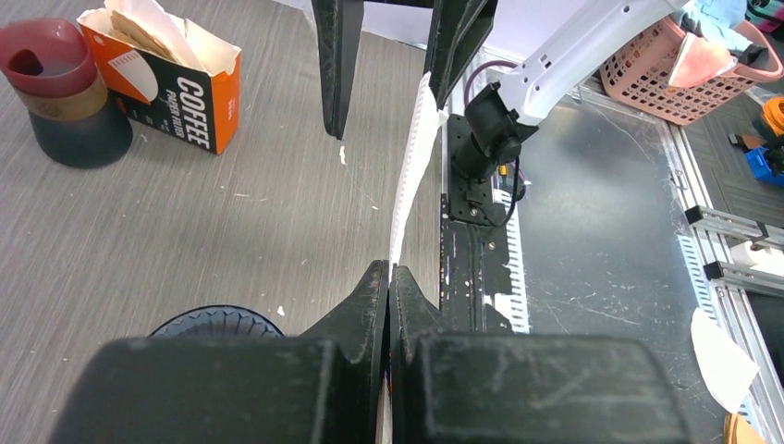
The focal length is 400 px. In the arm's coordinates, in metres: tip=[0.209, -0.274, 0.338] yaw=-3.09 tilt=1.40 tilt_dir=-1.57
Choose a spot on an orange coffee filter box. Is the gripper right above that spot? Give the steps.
Orange coffee filter box: pixel (167, 65)
Going straight down, the gripper lands at: (304, 389)
Error right in the image: about -0.177 m
Error up in the image: about 0.278 m
Image right, in the arm's axes = (cos(yaw), sin(yaw)) = (cos(-3.09), sin(-3.09)) = (-0.999, -0.052)
Image up, in the arm's axes = (-sin(yaw), cos(yaw)) = (0.052, -0.999)
Move = error right * image right + error up * image up = -0.177 * (-0.999, -0.052) + 0.278 * (0.052, -0.999) = (0.191, -0.269) m
Goal = tip + move = (0.209, -0.274) + (0.191, -0.269) = (0.400, -0.543) m
Length of the move = sqrt(0.191^2 + (-0.269)^2) = 0.330 m
Lined up (within 0.02 m)? 0.330 >= 0.02, so no
